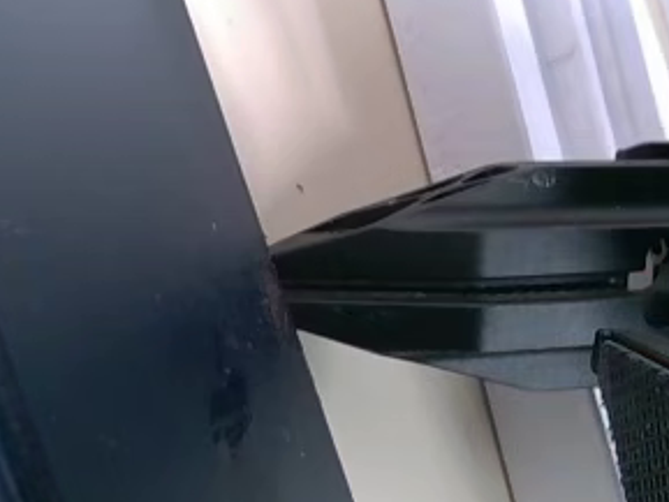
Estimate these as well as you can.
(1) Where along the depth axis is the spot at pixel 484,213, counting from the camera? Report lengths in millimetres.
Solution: 121mm
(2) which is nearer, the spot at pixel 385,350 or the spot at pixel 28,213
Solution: the spot at pixel 28,213
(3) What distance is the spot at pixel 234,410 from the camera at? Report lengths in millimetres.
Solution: 92mm
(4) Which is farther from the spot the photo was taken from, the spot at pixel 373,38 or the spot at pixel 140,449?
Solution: the spot at pixel 373,38
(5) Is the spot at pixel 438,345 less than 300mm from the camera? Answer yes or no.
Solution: yes
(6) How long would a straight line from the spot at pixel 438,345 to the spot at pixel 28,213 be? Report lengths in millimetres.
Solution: 68mm
